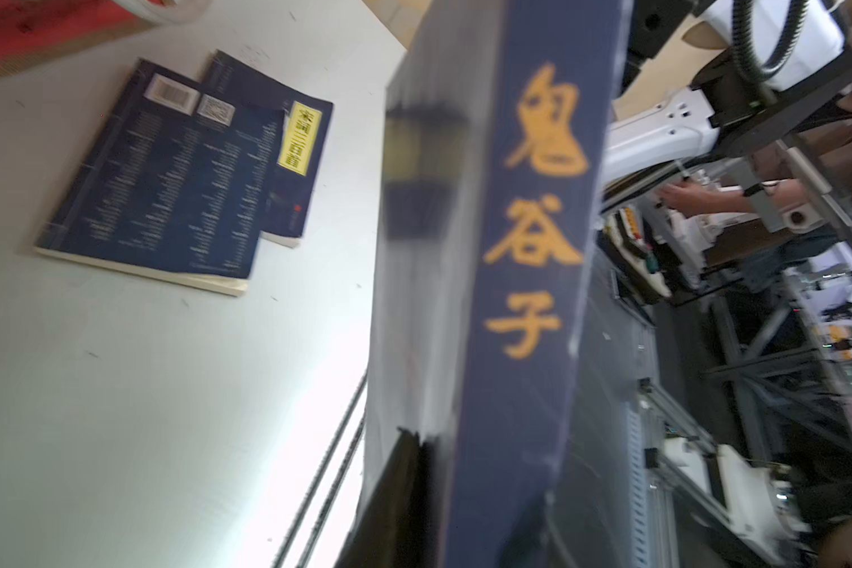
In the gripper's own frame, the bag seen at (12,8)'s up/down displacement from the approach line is 103 millimetres up.
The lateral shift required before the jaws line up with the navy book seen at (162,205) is 238 millimetres left.
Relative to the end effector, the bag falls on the left.
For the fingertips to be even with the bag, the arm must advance 227 millimetres.
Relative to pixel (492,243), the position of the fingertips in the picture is lower.
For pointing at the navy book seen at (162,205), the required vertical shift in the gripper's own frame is down.
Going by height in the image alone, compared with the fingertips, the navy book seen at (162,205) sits higher.
